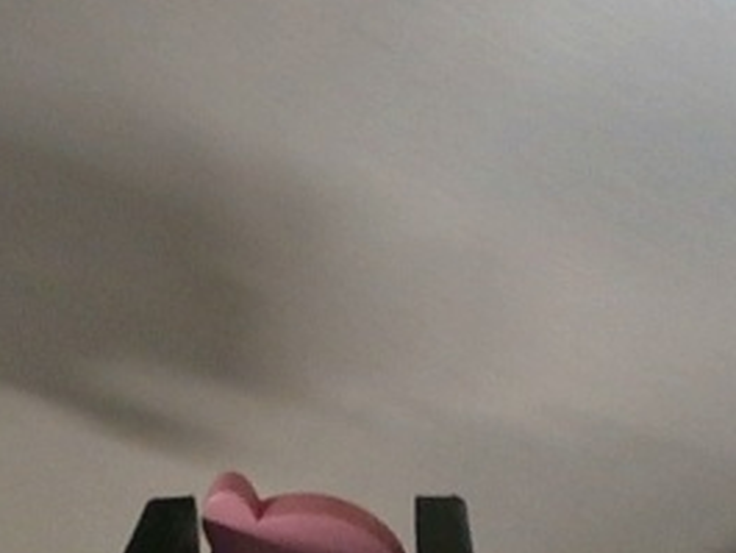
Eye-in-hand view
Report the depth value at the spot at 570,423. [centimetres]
About 22.2 centimetres.

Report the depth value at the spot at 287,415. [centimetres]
About 21.7 centimetres.

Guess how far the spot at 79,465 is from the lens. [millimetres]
About 219 millimetres.

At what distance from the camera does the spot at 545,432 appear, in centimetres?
About 22.2 centimetres.

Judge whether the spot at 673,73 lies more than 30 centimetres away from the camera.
No.

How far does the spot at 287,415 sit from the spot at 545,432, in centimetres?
About 5.2 centimetres.

